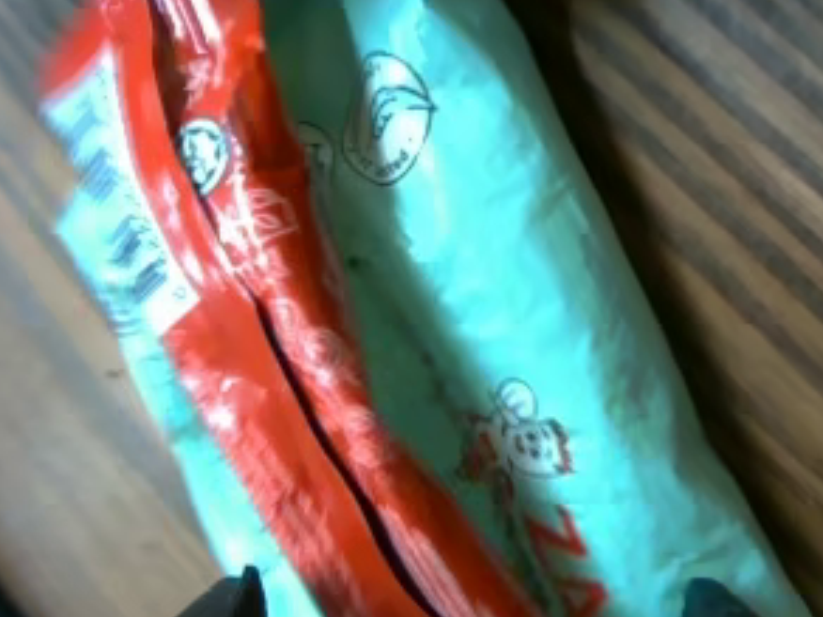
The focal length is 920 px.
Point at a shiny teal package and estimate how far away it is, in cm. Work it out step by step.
Location: (520, 362)
Edge pixels: (377, 396), (630, 273)
Size in the image = sqrt((630 - 377)**2 + (396 - 273)**2) = 281 px
True size ~ 3.0 cm
Depth = focal length * true size / size in the image = 920 * 3.0 / 281 = 9.8 cm
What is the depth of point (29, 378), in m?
0.20
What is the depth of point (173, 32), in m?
0.10
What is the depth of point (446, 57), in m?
0.09
